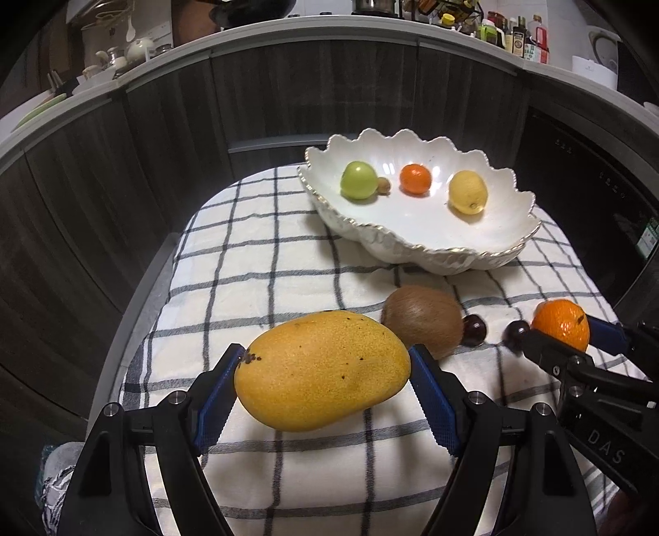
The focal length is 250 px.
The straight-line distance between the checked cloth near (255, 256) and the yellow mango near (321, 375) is 19.8 cm.
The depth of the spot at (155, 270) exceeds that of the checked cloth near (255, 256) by 62.1 cm.
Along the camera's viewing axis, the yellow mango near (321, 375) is 8.7 cm out.
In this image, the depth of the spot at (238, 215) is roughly 31.6 cm.
